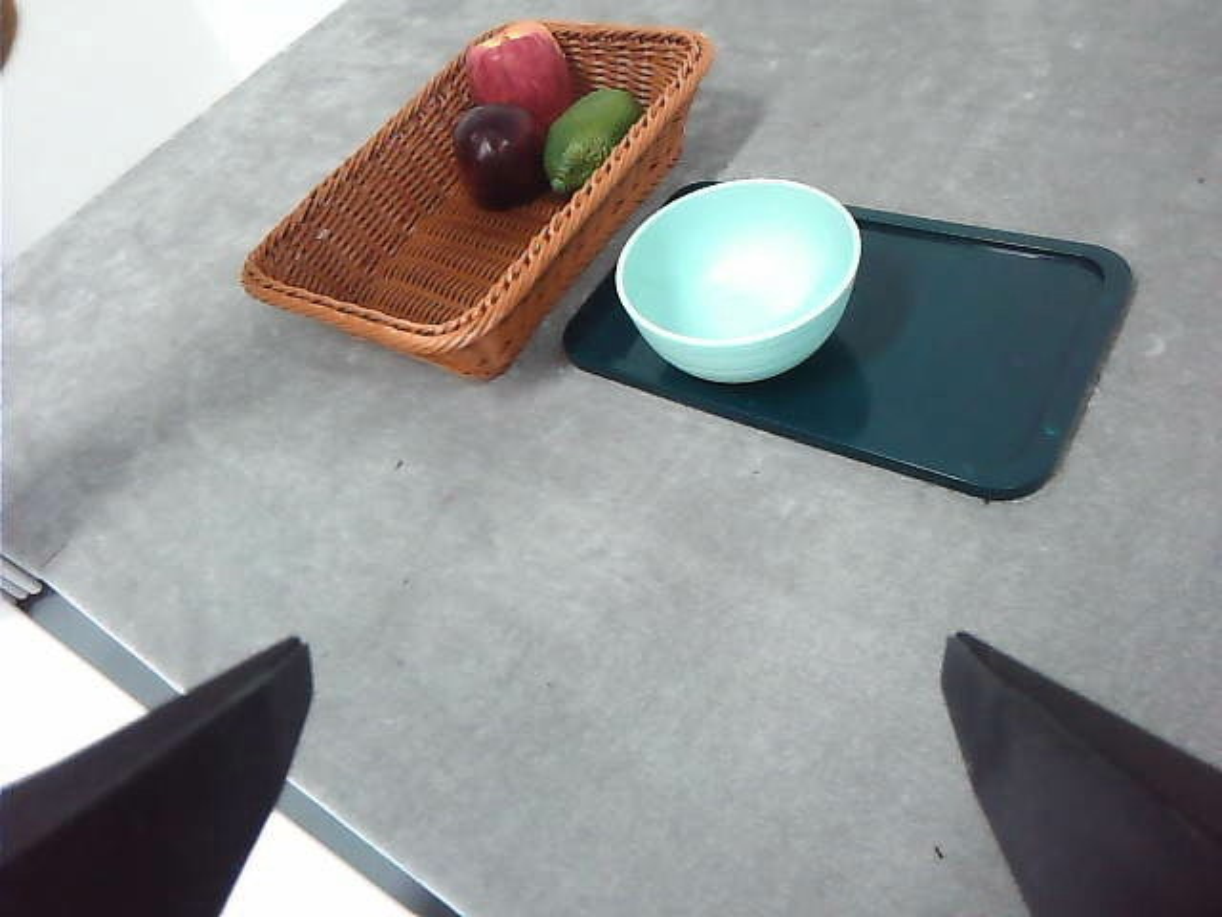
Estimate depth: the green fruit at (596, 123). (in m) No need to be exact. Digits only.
0.52

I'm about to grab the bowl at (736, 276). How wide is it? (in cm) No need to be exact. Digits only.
12

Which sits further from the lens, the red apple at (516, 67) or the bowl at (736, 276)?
red apple

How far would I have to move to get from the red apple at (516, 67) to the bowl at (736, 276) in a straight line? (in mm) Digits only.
222

